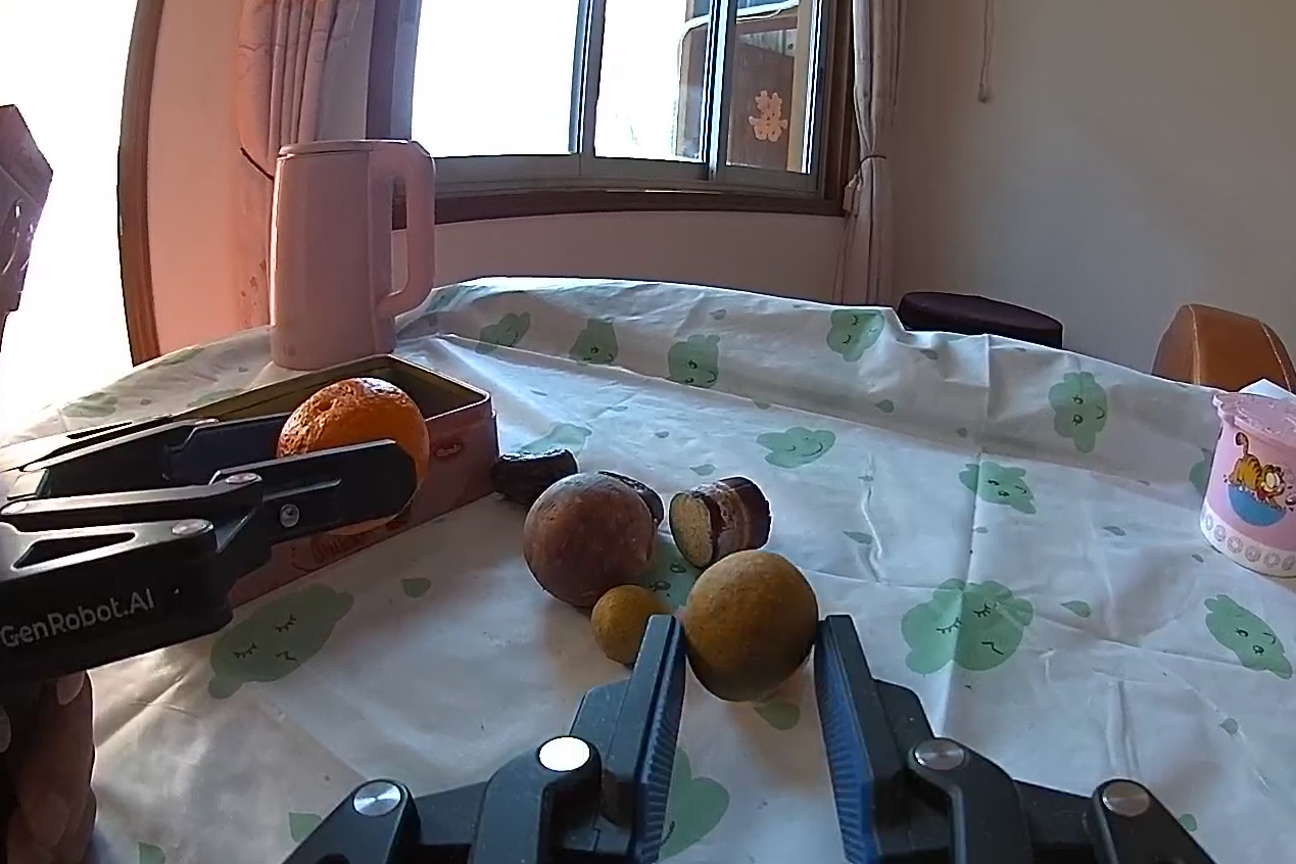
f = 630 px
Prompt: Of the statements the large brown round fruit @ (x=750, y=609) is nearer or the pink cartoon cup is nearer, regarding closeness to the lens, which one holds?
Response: the large brown round fruit is nearer

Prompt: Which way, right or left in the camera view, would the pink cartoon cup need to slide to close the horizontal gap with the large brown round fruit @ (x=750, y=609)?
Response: left

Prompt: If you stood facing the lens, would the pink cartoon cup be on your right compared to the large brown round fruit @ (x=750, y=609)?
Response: no

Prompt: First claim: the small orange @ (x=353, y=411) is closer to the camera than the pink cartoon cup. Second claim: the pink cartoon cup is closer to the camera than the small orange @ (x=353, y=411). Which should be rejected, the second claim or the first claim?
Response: the second claim

